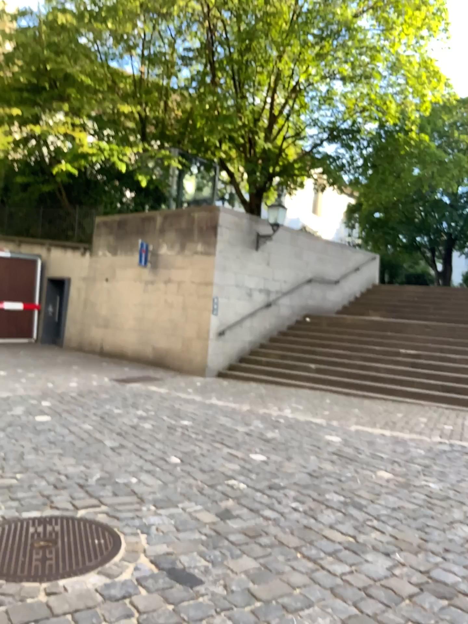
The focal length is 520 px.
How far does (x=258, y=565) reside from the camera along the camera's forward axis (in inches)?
107

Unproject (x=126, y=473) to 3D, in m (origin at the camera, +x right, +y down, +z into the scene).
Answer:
(-0.84, 1.33, 4.15)

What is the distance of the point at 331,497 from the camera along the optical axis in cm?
383

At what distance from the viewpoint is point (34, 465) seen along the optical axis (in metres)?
4.18

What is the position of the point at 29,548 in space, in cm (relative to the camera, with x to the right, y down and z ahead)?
(-104, 124, 267)

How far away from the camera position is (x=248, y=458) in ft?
15.7

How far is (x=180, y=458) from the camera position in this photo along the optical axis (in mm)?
4656

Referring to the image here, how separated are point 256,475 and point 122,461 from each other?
115 centimetres

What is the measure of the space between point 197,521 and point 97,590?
3.39ft

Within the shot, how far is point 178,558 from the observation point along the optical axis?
107 inches

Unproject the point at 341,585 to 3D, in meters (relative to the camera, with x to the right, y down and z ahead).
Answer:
(0.53, 1.37, 2.56)

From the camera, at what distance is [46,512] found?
327cm

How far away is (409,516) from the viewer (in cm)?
353

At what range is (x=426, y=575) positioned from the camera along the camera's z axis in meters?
2.71
